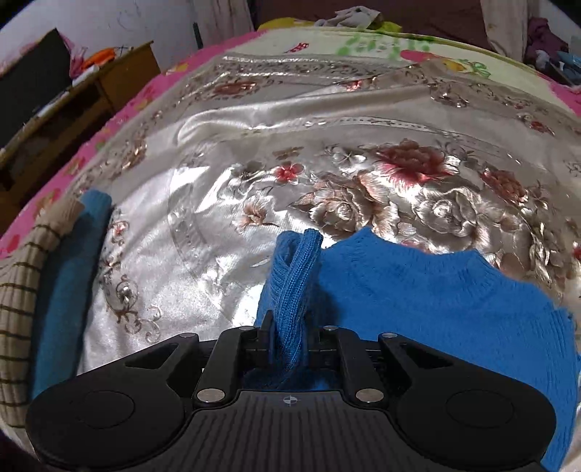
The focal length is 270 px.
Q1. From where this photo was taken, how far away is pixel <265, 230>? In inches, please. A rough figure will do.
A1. Looks like 11 inches.

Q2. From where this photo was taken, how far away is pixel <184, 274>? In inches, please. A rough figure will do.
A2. Looks like 11 inches.

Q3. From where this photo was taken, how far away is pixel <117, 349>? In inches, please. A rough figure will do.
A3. Looks like 9 inches.

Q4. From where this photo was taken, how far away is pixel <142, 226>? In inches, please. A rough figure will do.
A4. Looks like 12 inches.

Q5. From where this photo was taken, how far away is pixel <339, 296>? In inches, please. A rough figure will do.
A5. Looks like 9 inches.

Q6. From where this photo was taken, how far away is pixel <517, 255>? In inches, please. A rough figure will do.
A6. Looks like 8 inches.

